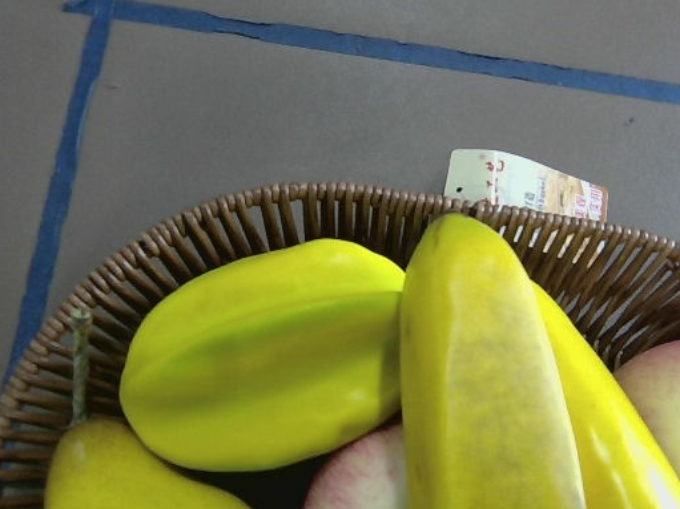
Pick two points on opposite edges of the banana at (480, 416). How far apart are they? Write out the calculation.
True span ≈ 4.1 cm
Opposite edges: (404, 420), (566, 413)
Span in pixels = √((566 − 404)² + (420 − 413)²) = 162 px
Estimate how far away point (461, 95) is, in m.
0.280
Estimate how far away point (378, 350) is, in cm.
18.7
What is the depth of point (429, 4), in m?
0.286
